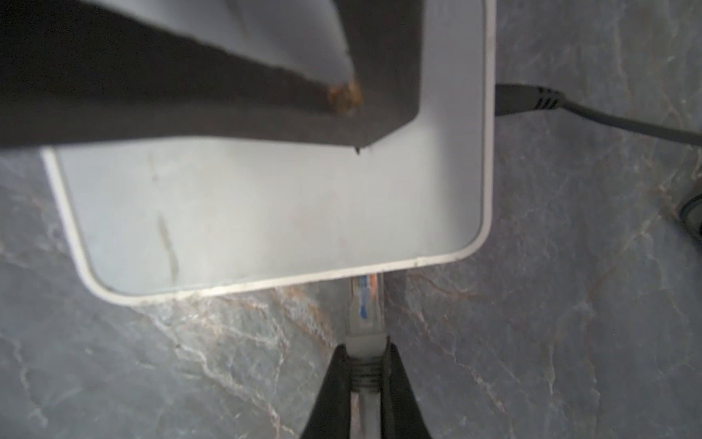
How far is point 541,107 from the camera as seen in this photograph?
0.087 m

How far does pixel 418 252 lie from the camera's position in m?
0.074

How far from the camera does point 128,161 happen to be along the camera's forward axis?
0.066 meters

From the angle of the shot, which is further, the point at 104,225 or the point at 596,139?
the point at 596,139

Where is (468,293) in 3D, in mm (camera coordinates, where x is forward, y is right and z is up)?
(104, 46, -27)

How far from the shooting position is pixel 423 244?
0.241ft

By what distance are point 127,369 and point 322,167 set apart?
96 millimetres

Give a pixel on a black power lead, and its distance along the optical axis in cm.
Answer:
(528, 99), 8.4 cm

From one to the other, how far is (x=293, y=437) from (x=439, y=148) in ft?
0.377

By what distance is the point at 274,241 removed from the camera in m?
0.069

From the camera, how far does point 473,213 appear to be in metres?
0.073

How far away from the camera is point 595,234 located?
0.340 feet

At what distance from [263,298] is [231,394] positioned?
37mm

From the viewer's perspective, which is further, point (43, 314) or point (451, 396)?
point (451, 396)

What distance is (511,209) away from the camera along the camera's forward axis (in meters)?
0.098

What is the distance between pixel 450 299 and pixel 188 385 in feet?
0.325

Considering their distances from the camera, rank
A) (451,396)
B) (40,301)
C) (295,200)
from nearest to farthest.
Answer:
(295,200) < (40,301) < (451,396)

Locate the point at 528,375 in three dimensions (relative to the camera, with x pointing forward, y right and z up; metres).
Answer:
(0.116, 0.077, -0.063)

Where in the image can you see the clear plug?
(363, 305)
